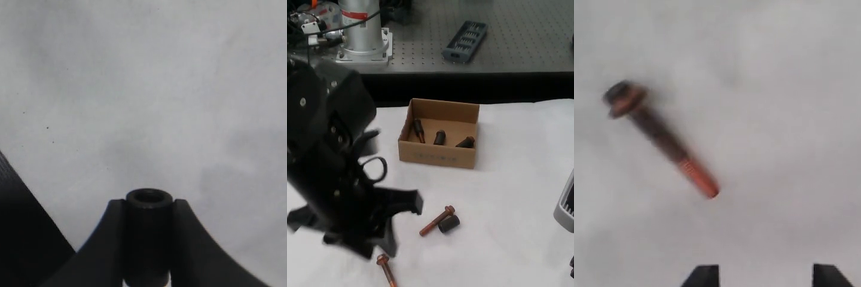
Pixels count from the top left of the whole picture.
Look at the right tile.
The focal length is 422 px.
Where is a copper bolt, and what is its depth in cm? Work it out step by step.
Pixel: (659, 138)
Opposite edges: (610, 87), (710, 172)
Apparent size = sqrt((710 - 610)**2 + (172 - 87)**2) = 131 px
True size ~ 6.4 cm
Depth = focal length * true size / apparent size = 422 * 6.4 / 131 = 20.6 cm
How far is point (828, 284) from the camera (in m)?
0.101
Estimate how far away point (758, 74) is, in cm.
21.3
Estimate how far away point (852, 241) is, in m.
0.271
